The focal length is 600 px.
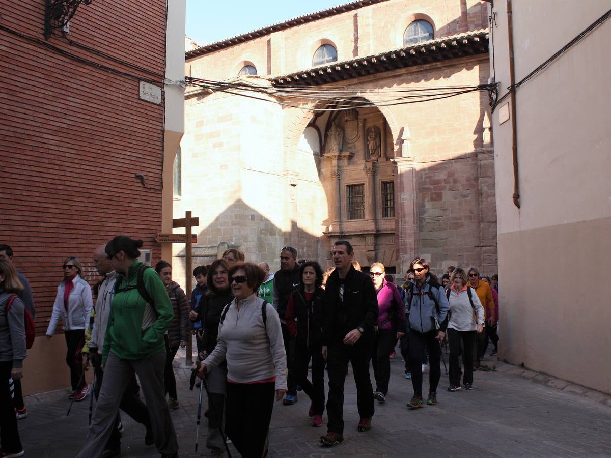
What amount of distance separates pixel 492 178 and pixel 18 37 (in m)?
14.8

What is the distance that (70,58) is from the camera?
8.74m

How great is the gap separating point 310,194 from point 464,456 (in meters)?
19.9

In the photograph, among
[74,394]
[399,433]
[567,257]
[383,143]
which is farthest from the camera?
[383,143]

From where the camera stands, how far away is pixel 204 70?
29.2 metres

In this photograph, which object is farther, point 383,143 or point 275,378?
point 383,143

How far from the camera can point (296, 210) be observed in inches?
931

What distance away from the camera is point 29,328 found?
5.26m

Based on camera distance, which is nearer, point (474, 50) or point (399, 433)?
point (399, 433)

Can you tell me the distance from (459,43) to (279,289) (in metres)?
14.0

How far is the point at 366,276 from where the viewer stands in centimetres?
590

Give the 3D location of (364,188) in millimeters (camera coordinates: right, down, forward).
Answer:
(2458, -1678, 24815)

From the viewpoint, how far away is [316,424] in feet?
20.4

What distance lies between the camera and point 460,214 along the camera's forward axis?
19.6 m

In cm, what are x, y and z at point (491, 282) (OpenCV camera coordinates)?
(461, 134, 1491)

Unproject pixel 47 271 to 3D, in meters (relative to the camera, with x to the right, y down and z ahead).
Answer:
(-3.58, 0.59, 8.26)

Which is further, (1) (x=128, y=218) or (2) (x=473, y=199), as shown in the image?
(2) (x=473, y=199)

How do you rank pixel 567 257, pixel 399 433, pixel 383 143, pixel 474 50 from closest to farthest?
pixel 399 433 → pixel 567 257 → pixel 474 50 → pixel 383 143

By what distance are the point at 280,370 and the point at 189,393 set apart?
168 inches

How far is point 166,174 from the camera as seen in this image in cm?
1033

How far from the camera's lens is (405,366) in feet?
34.8

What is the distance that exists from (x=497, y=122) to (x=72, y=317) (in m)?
8.89

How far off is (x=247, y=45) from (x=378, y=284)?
22386mm
